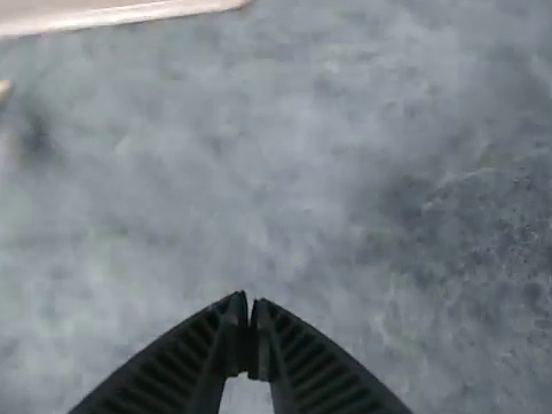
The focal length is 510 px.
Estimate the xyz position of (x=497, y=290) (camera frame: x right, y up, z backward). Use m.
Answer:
(0.081, -0.031, -0.188)

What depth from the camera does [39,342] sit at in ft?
0.687

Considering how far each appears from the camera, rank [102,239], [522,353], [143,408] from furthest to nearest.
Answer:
[102,239]
[522,353]
[143,408]

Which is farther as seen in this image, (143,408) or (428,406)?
(428,406)

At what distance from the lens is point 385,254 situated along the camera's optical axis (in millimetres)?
195

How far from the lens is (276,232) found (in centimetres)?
20.3

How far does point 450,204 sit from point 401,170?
0.89 inches

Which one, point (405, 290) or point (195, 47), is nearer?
point (405, 290)

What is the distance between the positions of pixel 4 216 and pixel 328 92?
0.143 m

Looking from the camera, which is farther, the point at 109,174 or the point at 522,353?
the point at 109,174

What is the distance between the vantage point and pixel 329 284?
0.197 m

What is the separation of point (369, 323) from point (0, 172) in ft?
0.537

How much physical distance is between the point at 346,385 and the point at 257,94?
140 mm

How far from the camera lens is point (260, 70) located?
21.1cm

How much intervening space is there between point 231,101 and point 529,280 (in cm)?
13.3

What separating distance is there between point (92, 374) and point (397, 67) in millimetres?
171

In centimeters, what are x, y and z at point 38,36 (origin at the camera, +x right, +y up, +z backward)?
(-10.0, 7.2, -22.4)

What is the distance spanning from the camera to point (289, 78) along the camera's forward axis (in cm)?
20.9

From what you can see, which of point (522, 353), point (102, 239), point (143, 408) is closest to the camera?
point (143, 408)

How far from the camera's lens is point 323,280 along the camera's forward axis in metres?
0.198

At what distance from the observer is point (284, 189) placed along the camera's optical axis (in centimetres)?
20.4

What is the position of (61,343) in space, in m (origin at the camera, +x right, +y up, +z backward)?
(-0.086, -0.055, -0.208)

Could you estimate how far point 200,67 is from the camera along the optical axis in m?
0.214
